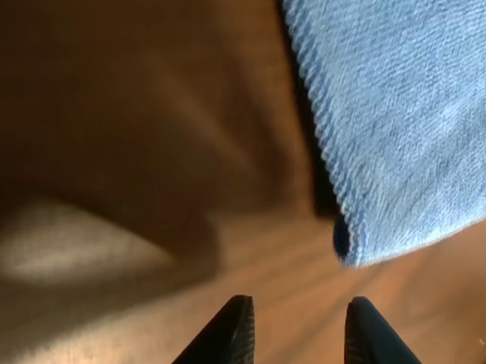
The end effector points straight at the cloth @ (465, 43) after shifting 2.3 inches to the right and 2.0 inches up.
The camera sees the cloth @ (465, 43) at a depth of 5.4 inches.
